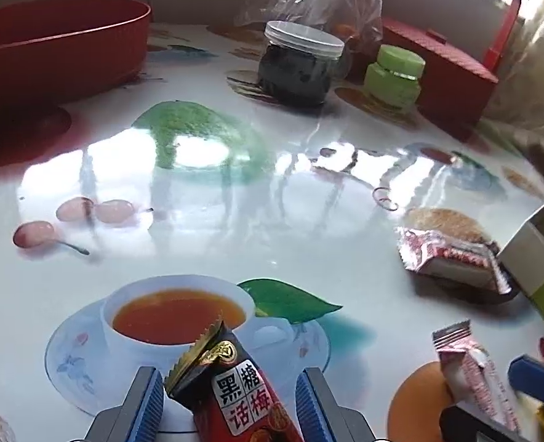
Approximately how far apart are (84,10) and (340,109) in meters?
0.293

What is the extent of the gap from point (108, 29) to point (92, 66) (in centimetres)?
3.0

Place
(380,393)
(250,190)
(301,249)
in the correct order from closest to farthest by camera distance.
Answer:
(380,393)
(301,249)
(250,190)

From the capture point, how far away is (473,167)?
1.113 ft

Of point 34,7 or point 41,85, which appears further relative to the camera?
point 34,7

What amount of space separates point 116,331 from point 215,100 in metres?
0.209

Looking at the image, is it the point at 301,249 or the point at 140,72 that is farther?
the point at 140,72

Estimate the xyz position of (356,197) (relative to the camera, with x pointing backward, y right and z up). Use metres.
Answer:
(-0.233, 0.053, 0.015)

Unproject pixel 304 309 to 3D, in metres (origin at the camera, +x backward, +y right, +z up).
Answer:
(-0.159, 0.014, -0.038)

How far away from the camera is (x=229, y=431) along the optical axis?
96 millimetres

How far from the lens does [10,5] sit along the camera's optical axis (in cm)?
29.4

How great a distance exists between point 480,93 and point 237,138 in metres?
0.370

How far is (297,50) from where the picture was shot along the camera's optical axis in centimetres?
29.5

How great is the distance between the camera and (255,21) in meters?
0.392

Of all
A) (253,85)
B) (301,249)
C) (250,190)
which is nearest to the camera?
(301,249)

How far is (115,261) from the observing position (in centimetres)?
15.2

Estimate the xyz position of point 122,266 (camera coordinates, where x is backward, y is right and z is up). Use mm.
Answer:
(-152, -63, -18)

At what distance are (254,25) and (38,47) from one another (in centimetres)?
27.2

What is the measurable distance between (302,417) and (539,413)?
0.153m

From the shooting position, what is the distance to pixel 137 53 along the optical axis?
285 millimetres

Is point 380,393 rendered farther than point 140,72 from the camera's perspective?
No

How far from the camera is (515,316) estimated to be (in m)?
0.196

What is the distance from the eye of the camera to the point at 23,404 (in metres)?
0.097
